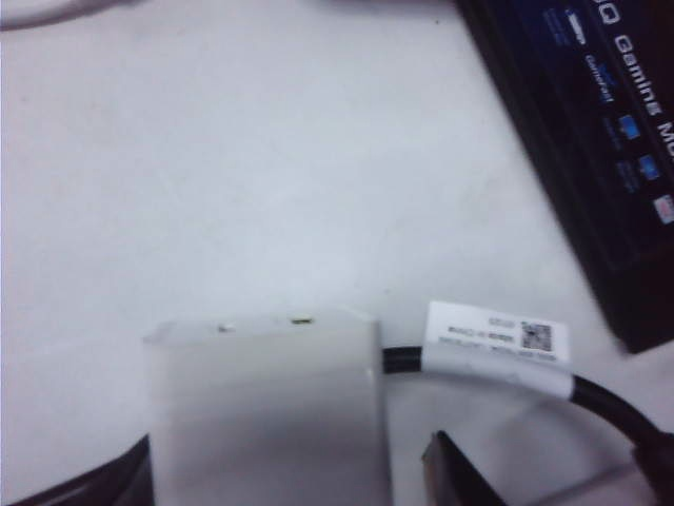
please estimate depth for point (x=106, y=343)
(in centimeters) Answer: 11.8 cm.
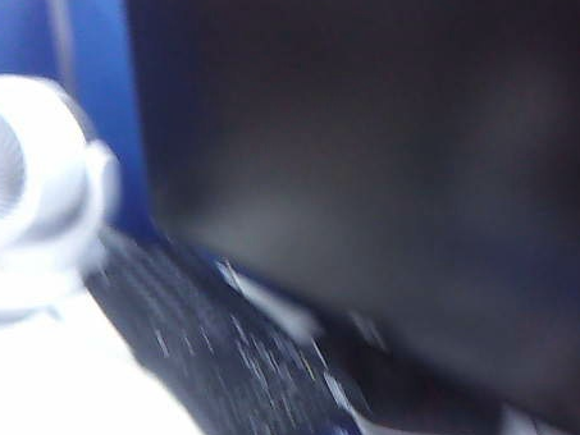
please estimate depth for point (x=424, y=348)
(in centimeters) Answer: 49.3 cm.
